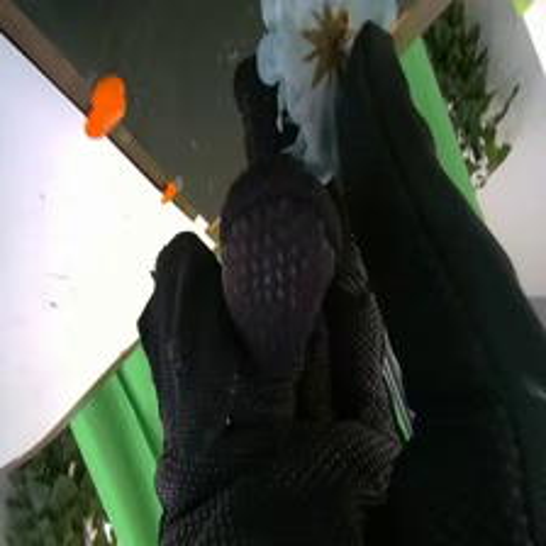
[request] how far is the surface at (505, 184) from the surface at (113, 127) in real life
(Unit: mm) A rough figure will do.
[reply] 3760 millimeters
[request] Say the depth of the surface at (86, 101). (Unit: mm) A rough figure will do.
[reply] 114 millimeters
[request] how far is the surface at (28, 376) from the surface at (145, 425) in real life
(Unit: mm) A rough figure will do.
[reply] 1221 millimeters
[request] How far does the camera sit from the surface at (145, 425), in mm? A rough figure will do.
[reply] 1322 millimeters
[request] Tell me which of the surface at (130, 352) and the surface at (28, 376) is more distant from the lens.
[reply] the surface at (130, 352)
